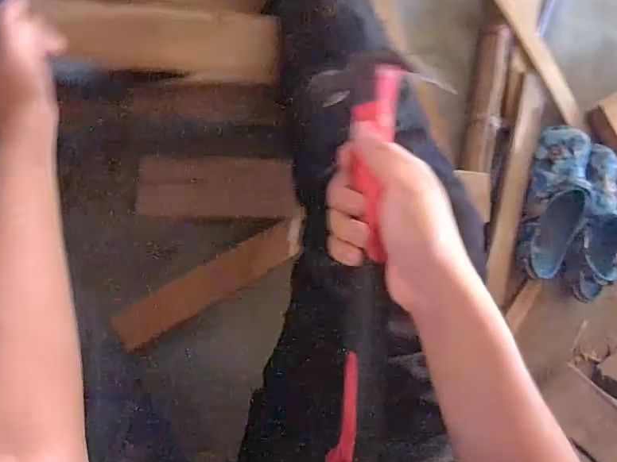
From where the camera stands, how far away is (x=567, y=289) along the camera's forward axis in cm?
78.4

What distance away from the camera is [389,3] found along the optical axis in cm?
60.3

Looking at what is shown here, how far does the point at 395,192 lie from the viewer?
30.3 centimetres

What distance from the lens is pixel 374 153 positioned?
31.9 centimetres
